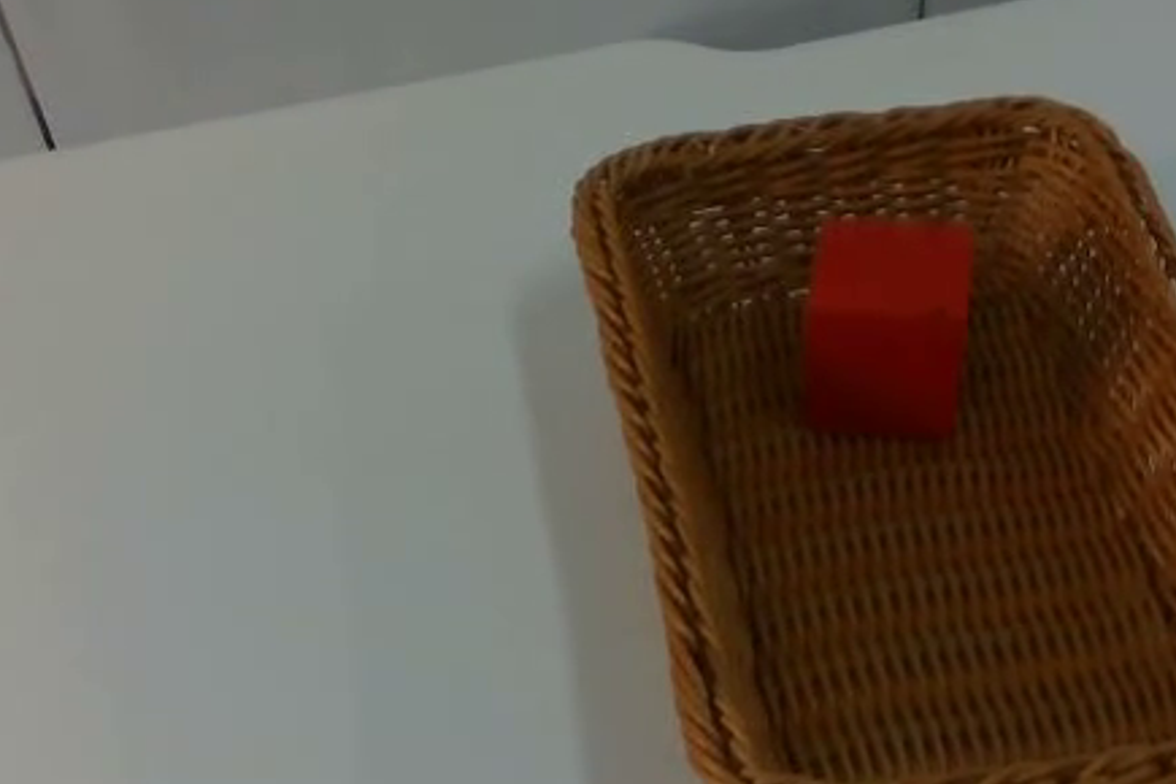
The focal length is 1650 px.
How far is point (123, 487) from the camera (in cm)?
58.2
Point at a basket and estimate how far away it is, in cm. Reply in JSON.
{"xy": [1074, 620], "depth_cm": 49.8}
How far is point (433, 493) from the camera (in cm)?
57.1
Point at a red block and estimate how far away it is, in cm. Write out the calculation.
Pixel: (888, 301)
Opposite edges: (881, 435), (893, 219)
Apparent size = sqrt((893 - 881)**2 + (435 - 219)**2) = 216 px
True size ~ 6.9 cm
Depth = focal length * true size / apparent size = 1650 * 6.9 / 216 = 52.7 cm
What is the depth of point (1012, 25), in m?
0.749
